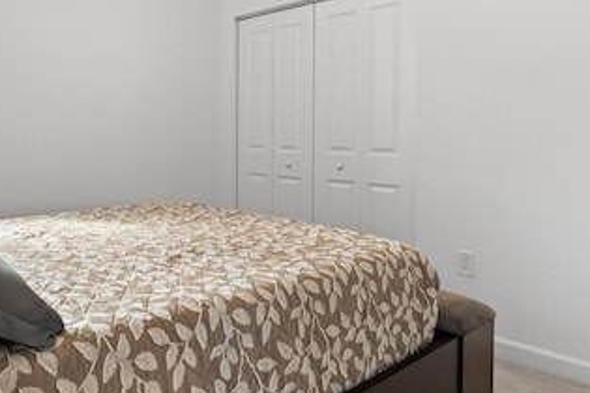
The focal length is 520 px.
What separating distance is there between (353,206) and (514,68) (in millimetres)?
1254

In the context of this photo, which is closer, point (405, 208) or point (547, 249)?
point (547, 249)

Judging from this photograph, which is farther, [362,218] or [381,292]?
[362,218]

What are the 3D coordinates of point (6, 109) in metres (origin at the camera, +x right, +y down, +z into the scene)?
(-1.73, -0.52, 2.85)

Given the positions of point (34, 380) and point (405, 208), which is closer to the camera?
point (34, 380)

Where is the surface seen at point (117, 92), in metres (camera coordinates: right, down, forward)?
(-1.25, -0.73, 3.44)

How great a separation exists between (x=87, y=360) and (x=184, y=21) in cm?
333

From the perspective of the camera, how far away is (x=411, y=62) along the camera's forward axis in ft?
10.3

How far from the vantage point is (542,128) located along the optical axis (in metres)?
2.71

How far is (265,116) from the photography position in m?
3.94

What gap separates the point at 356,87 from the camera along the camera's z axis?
11.1ft

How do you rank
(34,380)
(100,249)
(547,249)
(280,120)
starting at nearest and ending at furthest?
(34,380)
(100,249)
(547,249)
(280,120)

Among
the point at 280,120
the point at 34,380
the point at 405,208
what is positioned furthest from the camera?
the point at 280,120

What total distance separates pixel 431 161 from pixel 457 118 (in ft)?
0.91

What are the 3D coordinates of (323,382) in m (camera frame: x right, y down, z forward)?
(0.06, 0.50, 1.52)

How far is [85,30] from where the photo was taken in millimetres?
3198

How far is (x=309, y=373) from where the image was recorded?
4.84ft

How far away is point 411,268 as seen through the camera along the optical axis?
1.94 m

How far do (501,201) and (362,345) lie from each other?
1.54 m

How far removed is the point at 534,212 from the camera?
2785mm

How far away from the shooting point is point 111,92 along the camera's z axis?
3.41m

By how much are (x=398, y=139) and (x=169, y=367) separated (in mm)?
2387

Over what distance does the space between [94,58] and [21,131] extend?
28.0 inches
